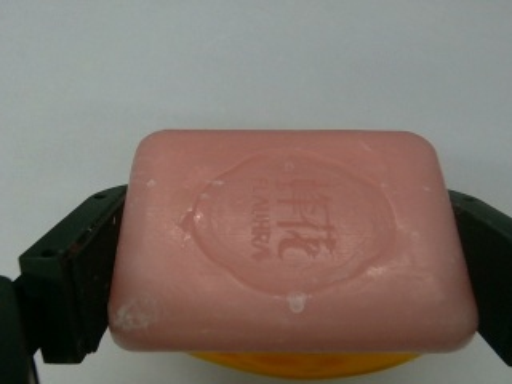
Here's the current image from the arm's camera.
From the image, the width of the pink soap bar near 292,240 is estimated at 5 cm.
